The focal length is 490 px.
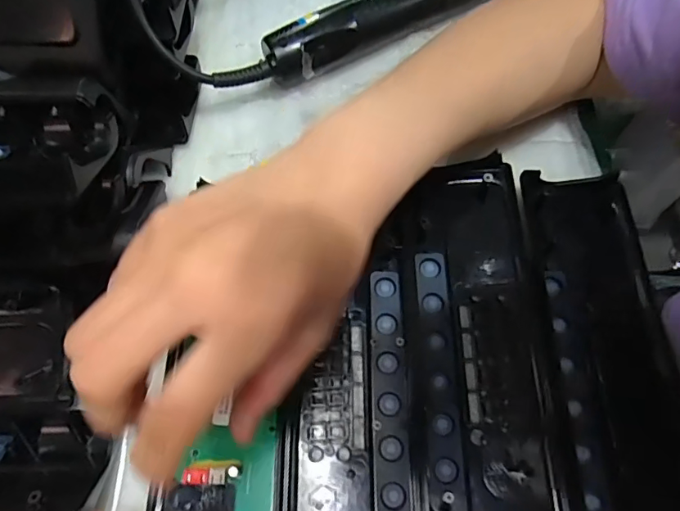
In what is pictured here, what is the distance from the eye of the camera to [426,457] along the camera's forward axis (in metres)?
0.25

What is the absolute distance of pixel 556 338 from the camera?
0.27m

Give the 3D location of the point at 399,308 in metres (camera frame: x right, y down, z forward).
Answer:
(0.035, 0.030, 0.283)

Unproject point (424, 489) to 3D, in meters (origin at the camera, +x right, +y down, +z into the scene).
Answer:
(0.042, 0.117, 0.247)

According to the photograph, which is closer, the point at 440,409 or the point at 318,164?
the point at 318,164

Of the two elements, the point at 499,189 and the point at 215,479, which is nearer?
the point at 215,479

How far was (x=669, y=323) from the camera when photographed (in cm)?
40.8

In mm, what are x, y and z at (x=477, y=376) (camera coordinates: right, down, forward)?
(75, 66, 270)

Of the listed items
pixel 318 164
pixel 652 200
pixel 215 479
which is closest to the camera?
pixel 318 164

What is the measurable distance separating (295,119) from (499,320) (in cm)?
19.2

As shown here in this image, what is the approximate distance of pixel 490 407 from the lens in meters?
0.26

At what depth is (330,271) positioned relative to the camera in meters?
0.18

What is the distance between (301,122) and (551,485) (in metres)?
0.27

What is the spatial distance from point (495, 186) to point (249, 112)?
17.8 cm

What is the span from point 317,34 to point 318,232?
0.677ft

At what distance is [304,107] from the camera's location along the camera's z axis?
0.35m

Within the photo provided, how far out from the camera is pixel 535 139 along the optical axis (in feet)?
1.08

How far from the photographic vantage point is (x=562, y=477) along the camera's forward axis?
246 mm

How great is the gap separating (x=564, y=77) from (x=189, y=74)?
0.752ft

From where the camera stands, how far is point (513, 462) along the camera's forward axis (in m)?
0.25

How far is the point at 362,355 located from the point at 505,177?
0.14m

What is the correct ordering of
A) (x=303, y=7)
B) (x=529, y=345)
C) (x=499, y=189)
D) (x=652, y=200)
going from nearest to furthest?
(x=529, y=345) → (x=499, y=189) → (x=303, y=7) → (x=652, y=200)
